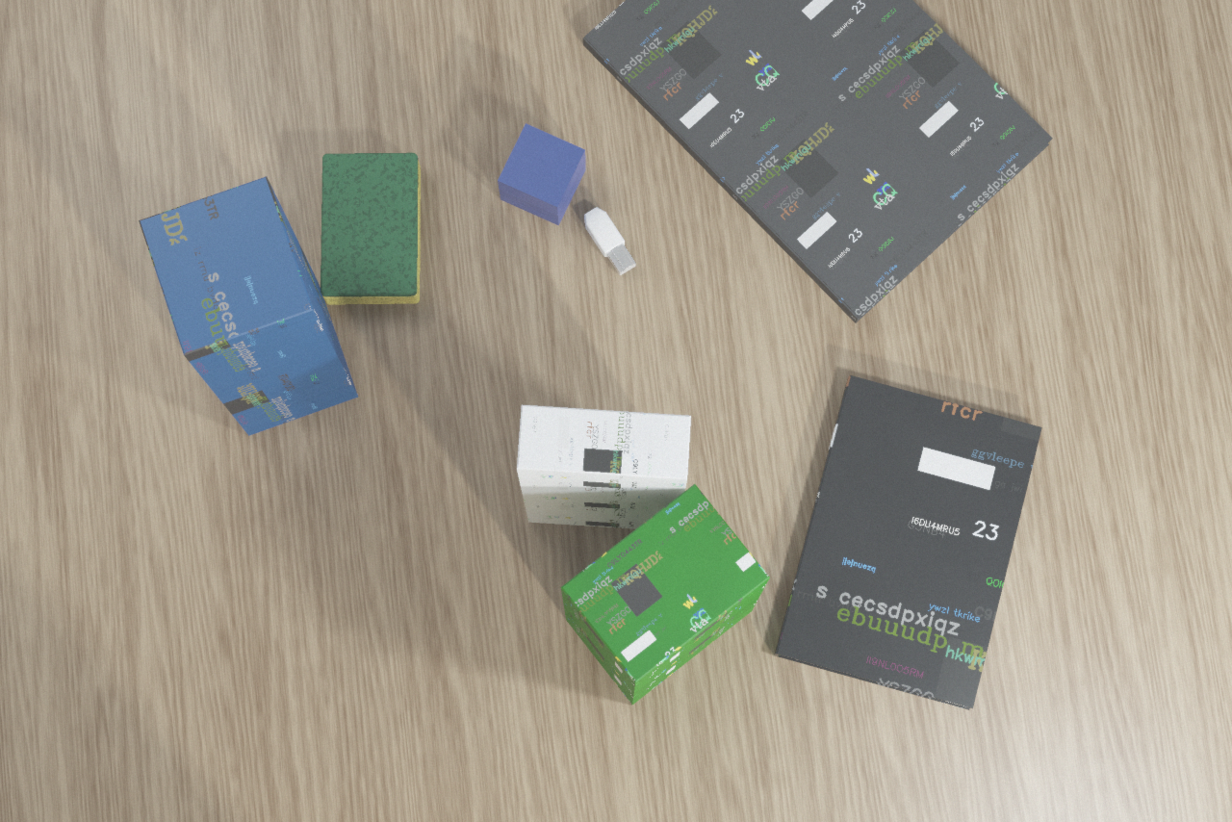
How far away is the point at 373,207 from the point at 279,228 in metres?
0.21

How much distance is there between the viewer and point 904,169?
140.6 cm

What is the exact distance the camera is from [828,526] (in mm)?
1360

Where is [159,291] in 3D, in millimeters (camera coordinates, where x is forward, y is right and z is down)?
(1403, -281, -74)

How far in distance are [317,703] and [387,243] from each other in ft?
0.92

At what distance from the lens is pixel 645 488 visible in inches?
48.39

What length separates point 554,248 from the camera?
4.623 ft

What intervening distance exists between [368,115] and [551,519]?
283 millimetres

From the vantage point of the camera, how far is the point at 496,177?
1418 millimetres

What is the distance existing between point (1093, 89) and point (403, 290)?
450mm

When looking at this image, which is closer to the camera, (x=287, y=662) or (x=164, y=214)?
(x=164, y=214)

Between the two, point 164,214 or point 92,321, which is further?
point 92,321

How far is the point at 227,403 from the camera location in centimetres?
129.4

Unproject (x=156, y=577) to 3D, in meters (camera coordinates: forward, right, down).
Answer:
(1.367, -0.275, 0.100)

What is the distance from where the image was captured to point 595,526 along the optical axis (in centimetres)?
137.4

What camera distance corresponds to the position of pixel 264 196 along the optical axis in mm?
1188

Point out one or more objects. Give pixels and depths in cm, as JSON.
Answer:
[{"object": "book", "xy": [827, 124], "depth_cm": 141.2}, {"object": "box", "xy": [663, 594], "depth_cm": 120.7}]
